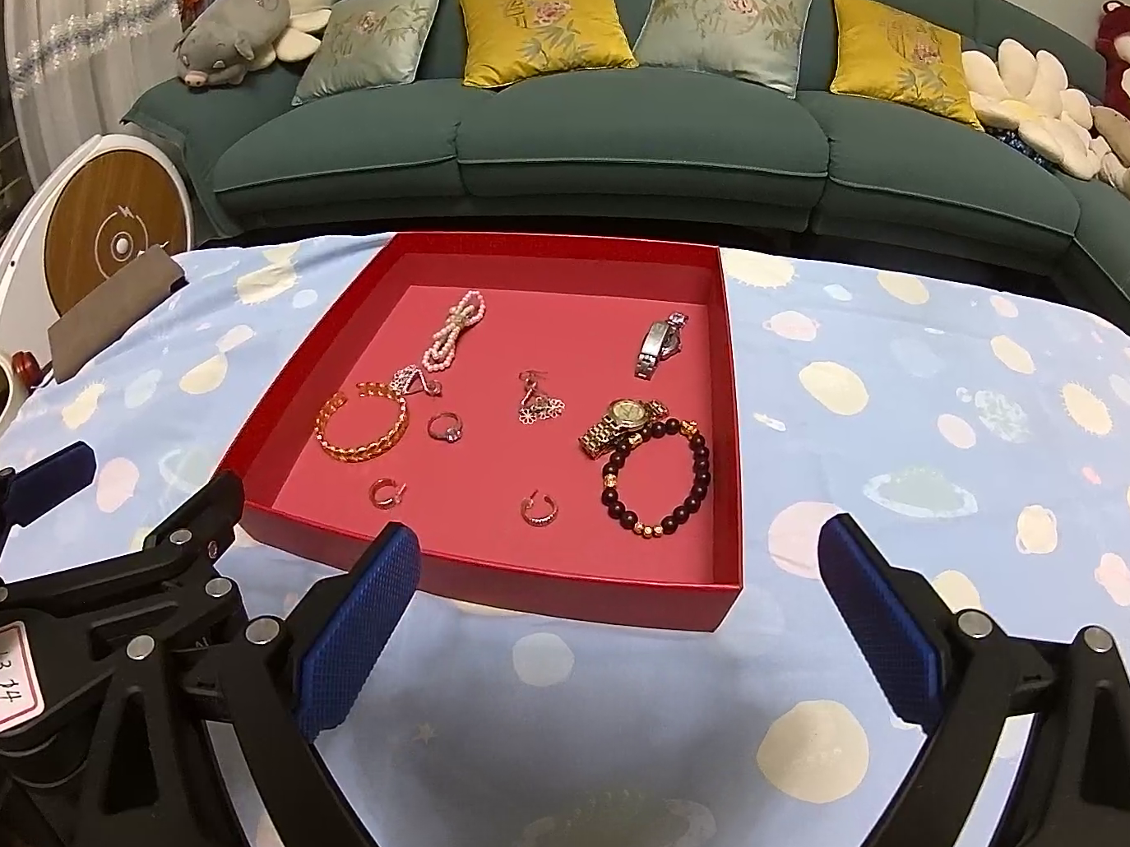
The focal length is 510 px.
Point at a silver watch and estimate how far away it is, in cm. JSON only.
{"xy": [662, 340], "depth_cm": 30.9}
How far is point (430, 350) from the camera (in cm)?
31.8
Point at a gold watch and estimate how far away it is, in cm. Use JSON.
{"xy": [630, 414], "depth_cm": 26.8}
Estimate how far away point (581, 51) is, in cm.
103.2
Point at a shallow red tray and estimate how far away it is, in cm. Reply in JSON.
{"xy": [571, 307], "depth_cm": 36.1}
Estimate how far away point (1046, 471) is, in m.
0.244
